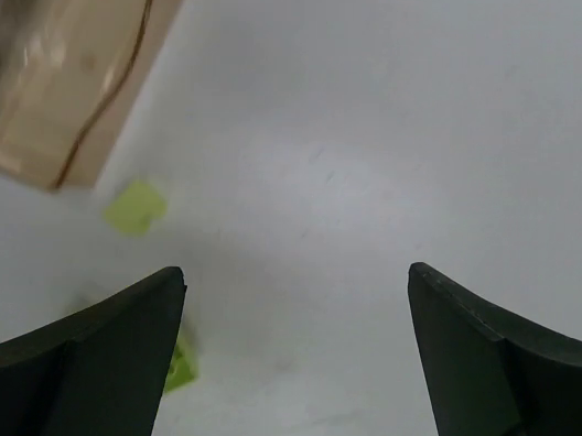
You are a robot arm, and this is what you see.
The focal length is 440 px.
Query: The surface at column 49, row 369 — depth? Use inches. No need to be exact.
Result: approximately 3 inches
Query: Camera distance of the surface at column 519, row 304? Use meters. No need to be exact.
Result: approximately 0.34 meters
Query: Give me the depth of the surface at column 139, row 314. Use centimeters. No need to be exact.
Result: approximately 11 centimeters
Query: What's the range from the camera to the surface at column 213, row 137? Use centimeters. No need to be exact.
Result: approximately 30 centimeters
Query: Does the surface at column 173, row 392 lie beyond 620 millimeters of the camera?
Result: no
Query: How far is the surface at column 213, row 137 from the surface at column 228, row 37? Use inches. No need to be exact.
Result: approximately 3 inches
